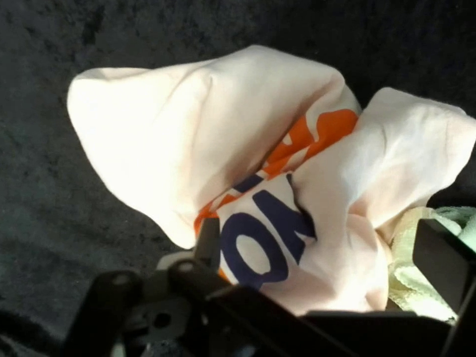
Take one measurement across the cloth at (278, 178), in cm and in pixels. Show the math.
Real size ~ 19.2 cm
Endpoints: (69, 111), (398, 217)
Apparent size = sqrt((398 - 69)**2 + (217 - 111)**2) = 346 px
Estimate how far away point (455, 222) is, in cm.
24.9
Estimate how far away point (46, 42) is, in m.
0.195
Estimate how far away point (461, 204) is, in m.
0.264
